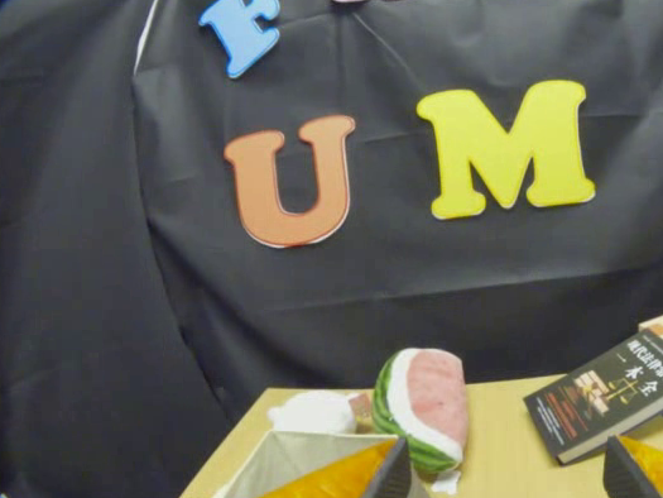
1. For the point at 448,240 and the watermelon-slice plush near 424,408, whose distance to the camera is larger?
The point at 448,240 is more distant.
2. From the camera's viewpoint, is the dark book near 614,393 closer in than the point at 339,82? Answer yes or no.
yes
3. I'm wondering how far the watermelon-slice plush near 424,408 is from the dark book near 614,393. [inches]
Roughly 11.5 inches.
